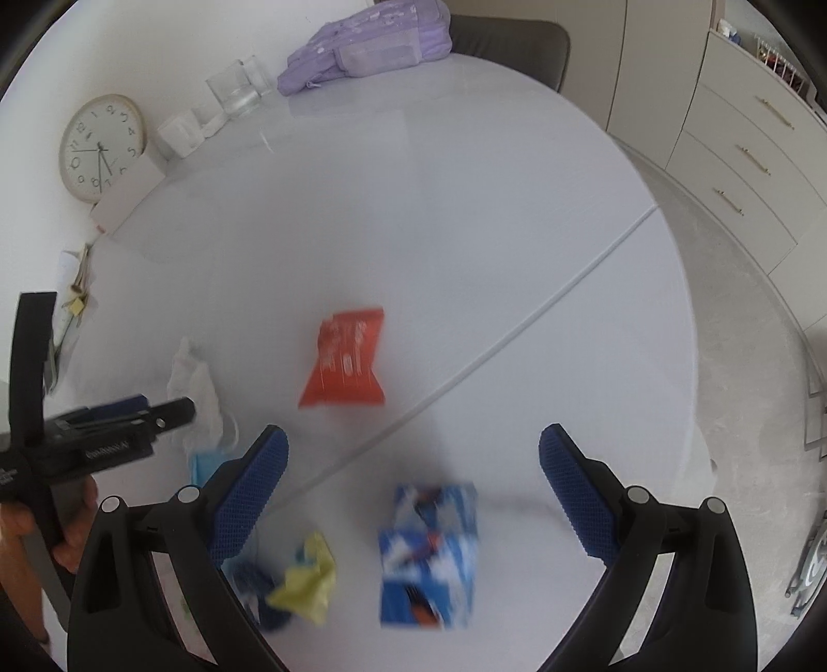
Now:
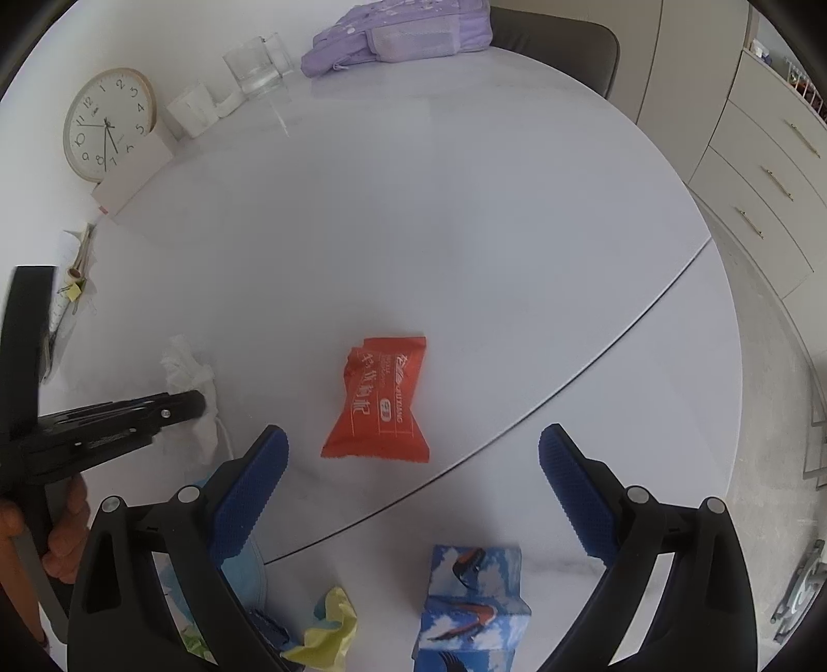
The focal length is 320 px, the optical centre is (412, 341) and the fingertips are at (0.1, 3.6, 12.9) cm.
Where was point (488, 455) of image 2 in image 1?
[443, 403]
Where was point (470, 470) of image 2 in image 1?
[428, 417]
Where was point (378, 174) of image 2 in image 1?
[348, 179]
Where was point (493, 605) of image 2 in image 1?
[450, 538]
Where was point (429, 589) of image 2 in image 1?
[394, 526]
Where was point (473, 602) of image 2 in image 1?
[432, 536]
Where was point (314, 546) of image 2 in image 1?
[296, 498]
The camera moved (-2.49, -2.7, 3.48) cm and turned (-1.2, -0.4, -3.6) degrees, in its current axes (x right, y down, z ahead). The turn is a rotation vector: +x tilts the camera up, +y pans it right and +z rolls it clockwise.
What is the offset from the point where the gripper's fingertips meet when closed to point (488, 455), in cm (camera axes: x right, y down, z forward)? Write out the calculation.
Match in image 1: (443, 403)
Lens distortion: too large to triangulate
Depth by eye ≈ 16.4 cm
Right of the camera ≈ 4.1 cm
Down from the camera ≈ 6.2 cm
Offset = (right, down, depth) - fingertips = (4.1, 6.2, 16.4) - (0.1, 3.6, 12.9) = (4.0, 2.6, 3.5) cm
Between the fingers? no
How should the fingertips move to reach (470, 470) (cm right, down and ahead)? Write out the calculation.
Match in image 1: (428, 417)
Lens distortion: too large to triangulate
Depth by eye ≈ 16.3 cm
Right of the camera ≈ 3.2 cm
Down from the camera ≈ 7.1 cm
Offset = (right, down, depth) - fingertips = (3.2, 7.1, 16.3) - (0.1, 3.6, 12.9) = (3.1, 3.5, 3.4) cm
Between the fingers? no
